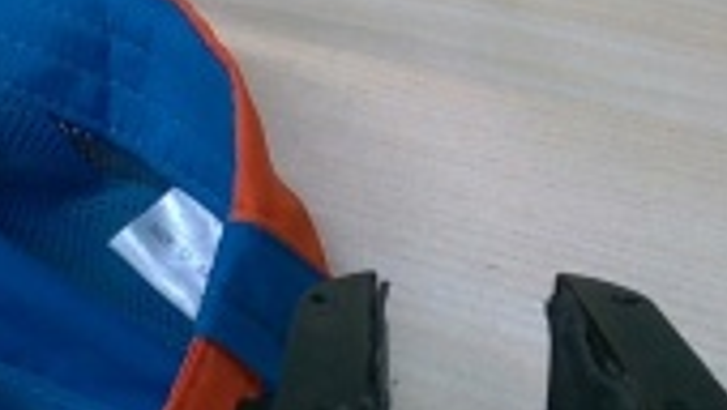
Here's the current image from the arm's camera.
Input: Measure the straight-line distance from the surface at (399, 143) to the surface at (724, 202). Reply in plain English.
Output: Best guess: 64 millimeters.
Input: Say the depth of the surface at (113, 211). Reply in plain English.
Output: Close to 180 millimeters.
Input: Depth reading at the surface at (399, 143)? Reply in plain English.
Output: Estimated at 191 millimeters.
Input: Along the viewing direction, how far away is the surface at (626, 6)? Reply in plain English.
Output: Looks like 195 millimeters.
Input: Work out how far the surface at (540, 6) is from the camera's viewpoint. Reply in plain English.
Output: The surface at (540, 6) sits about 201 millimeters away.
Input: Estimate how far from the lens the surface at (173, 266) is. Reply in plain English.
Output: It's roughly 174 millimeters from the lens.
